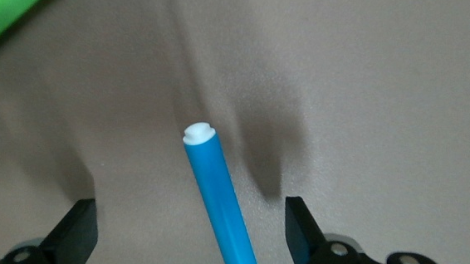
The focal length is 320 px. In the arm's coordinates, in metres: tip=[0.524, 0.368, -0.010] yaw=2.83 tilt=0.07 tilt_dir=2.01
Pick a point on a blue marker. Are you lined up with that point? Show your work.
Blue marker: at (217, 207)
Spot straight below the gripper: (190, 203)
Error right in the picture ≈ 0.011 m
Error up in the picture ≈ 0.010 m
Picture right, in the arm's axes = (cos(yaw), sin(yaw)) = (cos(2.83), sin(2.83)) = (-0.952, 0.307)
Picture up, in the arm's axes = (-sin(yaw), cos(yaw)) = (-0.307, -0.952)
Move = error right × picture right + error up × picture up = 0.011 × (-0.952, 0.307) + 0.010 × (-0.307, -0.952) = (-0.014, -0.006) m
Target = tip + move = (0.524, 0.368) + (-0.014, -0.006) = (0.510, 0.362) m
Distance to move = √((-0.014)² + (-0.006)²) = 0.015 m
Lined up (within 0.02 m)? 0.015 < 0.02, so yes
